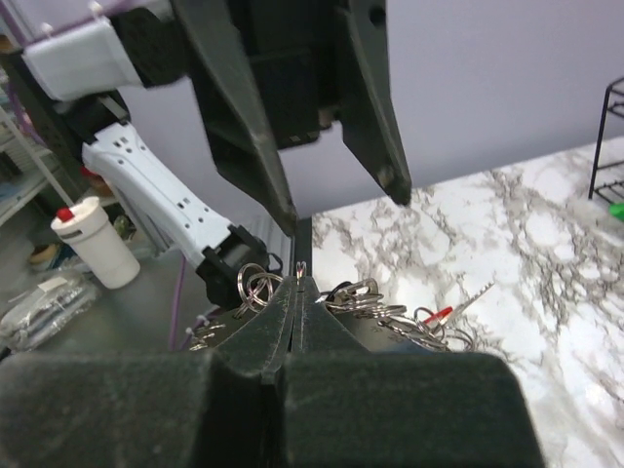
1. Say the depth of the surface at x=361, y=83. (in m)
0.162 m
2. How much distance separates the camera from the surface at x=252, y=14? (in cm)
16.9 cm
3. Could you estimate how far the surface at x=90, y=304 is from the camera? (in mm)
723 mm
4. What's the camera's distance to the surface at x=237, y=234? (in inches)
19.3 in
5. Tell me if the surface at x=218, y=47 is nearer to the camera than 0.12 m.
No
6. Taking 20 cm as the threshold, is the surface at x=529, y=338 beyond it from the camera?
Yes
